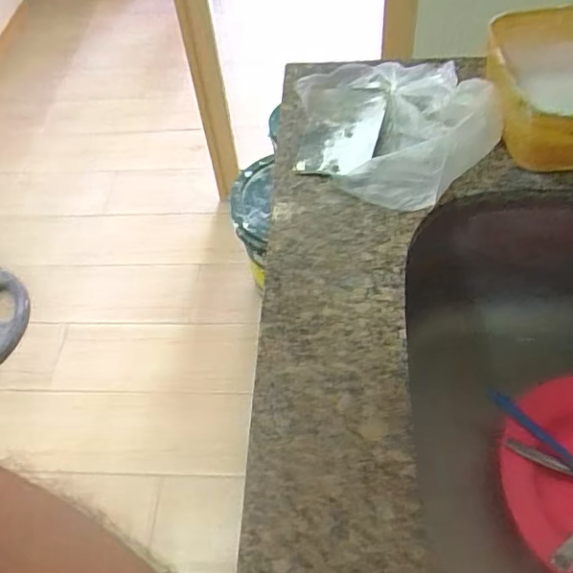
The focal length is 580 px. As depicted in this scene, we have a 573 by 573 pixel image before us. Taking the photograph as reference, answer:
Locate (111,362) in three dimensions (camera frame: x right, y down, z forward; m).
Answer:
(-0.443, 0.193, 1.462)

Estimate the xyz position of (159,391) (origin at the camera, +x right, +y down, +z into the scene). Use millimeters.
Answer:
(-312, 257, 1416)

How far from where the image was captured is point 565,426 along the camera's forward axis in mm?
578

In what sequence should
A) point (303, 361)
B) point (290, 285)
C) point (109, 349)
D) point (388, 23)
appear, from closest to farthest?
point (303, 361), point (290, 285), point (109, 349), point (388, 23)

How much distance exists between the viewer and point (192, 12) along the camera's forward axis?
1048mm

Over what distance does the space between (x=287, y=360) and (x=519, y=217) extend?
11.98 inches

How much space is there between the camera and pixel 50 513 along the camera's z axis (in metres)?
0.26

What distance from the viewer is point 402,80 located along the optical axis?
0.59m

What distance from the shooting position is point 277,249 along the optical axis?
0.49m

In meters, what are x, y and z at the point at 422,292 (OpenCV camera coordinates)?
(0.144, 0.007, 0.611)

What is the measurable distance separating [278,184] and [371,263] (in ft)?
0.41

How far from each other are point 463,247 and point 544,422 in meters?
0.19

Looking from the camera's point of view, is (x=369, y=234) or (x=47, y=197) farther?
(x=47, y=197)

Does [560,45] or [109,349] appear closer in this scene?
[560,45]

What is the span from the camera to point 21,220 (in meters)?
1.74

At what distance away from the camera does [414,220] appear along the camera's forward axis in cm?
50.0

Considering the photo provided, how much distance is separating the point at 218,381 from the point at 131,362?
0.23 meters

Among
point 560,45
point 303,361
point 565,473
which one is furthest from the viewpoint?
point 560,45

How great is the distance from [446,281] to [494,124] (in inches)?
6.55

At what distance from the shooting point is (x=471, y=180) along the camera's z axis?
20.79 inches

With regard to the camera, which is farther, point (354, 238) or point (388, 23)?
point (388, 23)

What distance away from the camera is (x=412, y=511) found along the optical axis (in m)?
0.35

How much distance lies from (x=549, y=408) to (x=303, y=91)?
0.42 meters
